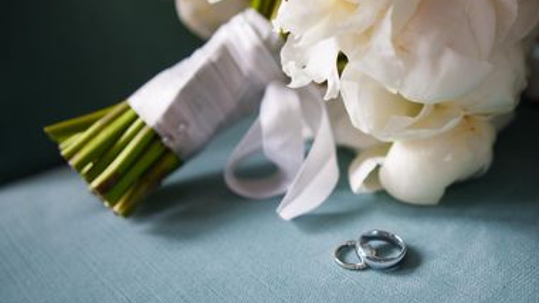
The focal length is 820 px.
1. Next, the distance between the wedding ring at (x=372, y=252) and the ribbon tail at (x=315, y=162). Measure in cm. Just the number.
6.5
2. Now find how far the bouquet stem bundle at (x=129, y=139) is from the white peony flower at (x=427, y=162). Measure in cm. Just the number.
15.1
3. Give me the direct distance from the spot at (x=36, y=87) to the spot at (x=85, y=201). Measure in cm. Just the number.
6.9
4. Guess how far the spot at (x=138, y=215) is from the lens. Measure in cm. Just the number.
40.7
